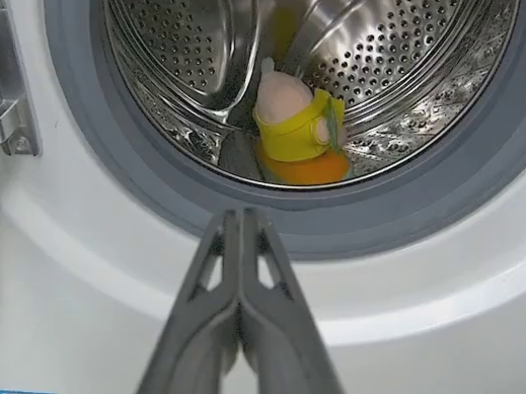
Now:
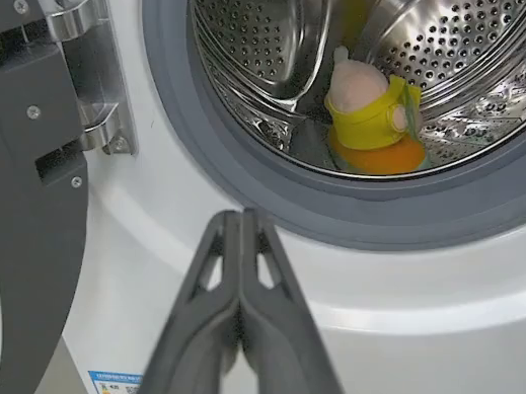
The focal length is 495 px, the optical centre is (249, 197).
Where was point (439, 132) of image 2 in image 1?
[364, 147]
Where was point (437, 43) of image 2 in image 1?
[364, 60]
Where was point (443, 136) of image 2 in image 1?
[368, 151]
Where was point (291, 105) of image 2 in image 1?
[223, 117]
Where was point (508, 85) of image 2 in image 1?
[429, 103]
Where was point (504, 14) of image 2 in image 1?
[426, 35]
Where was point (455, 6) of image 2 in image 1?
[381, 25]
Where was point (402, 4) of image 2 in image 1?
[330, 20]
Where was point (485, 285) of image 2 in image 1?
[399, 295]
